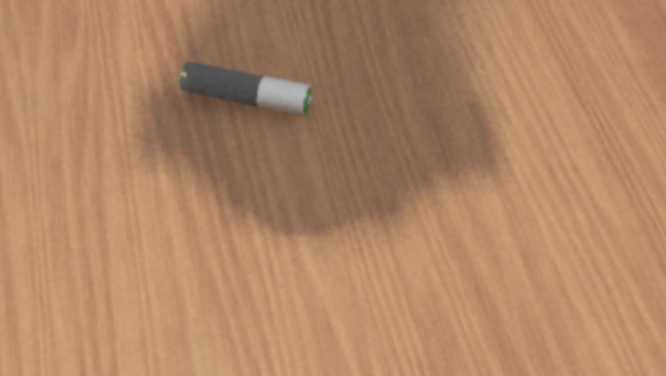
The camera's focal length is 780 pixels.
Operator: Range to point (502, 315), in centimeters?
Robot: 22.7 centimeters
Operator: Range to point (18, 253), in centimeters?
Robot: 24.1 centimeters
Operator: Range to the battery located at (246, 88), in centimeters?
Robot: 25.4 centimeters
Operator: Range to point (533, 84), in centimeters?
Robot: 26.2 centimeters
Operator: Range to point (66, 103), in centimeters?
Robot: 26.6 centimeters
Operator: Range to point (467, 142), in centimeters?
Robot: 25.3 centimeters
